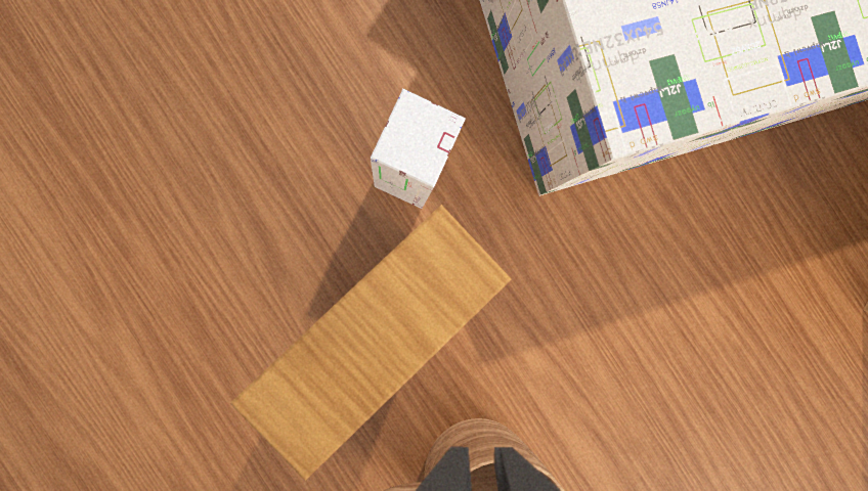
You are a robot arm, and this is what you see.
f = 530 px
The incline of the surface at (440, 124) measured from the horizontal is 0 deg.
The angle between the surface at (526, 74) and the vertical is 0 deg.
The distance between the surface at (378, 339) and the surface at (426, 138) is 12.3 cm.
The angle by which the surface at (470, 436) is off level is 89 deg.
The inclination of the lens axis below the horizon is 84 deg.
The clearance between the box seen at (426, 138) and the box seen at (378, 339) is 2.0 cm.
